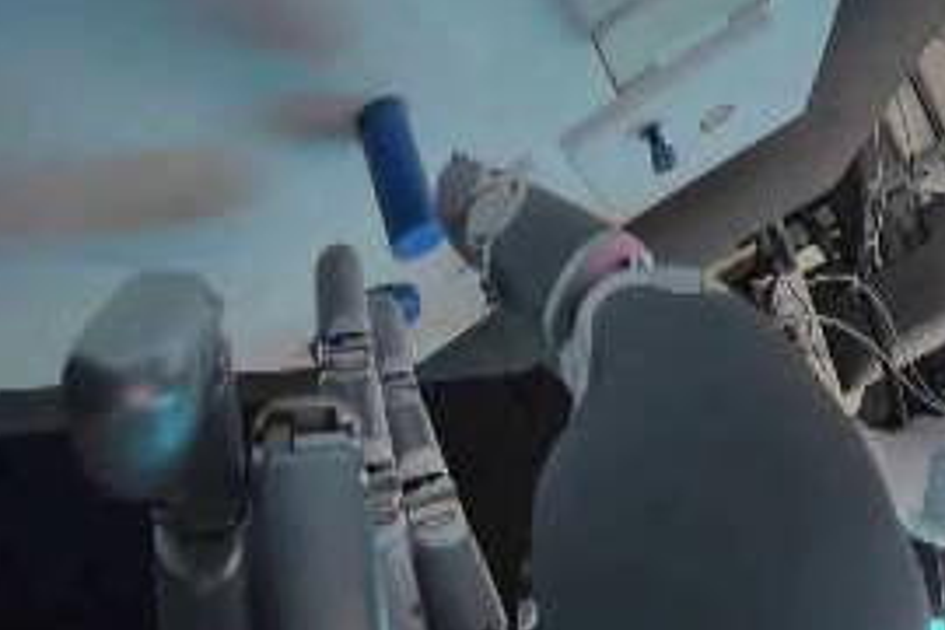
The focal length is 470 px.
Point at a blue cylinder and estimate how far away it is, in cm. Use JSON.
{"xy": [383, 124], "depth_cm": 12.7}
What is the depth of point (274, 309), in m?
0.22
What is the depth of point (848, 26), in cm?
21.2
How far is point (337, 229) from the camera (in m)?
0.19
